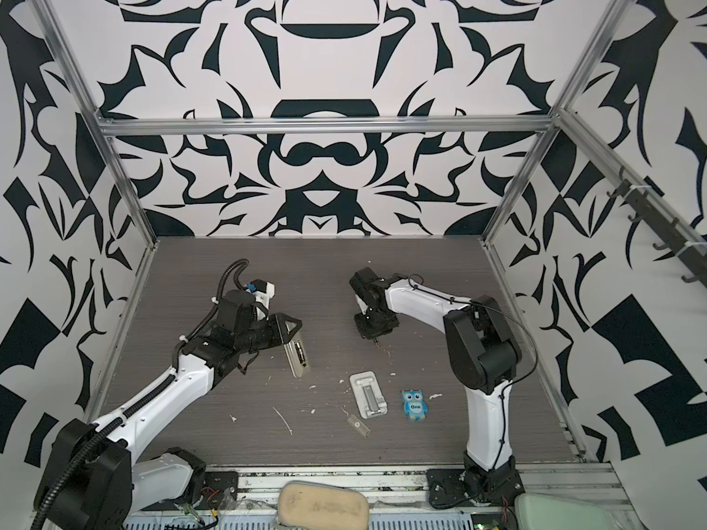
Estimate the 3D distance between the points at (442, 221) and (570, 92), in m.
0.476
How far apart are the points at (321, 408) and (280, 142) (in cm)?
72.2
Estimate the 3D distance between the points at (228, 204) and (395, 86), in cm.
60.5
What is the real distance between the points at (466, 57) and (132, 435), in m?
1.008
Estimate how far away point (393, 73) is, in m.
0.867
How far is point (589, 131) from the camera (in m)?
0.835
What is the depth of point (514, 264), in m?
1.146
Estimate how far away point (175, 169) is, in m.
1.071
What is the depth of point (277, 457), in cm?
80.2
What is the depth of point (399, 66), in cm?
85.7
